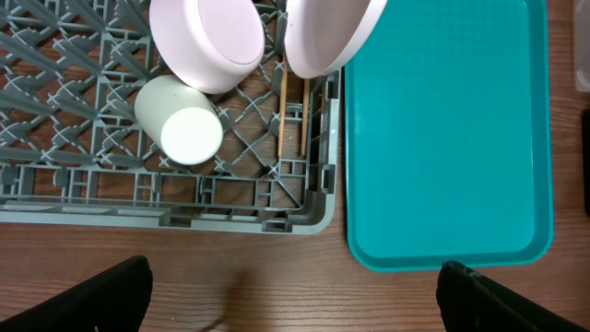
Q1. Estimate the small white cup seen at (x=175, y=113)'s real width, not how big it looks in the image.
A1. That'd be about 2.5 inches.

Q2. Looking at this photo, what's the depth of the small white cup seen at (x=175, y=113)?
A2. The camera is 10.1 inches from the small white cup seen at (x=175, y=113).

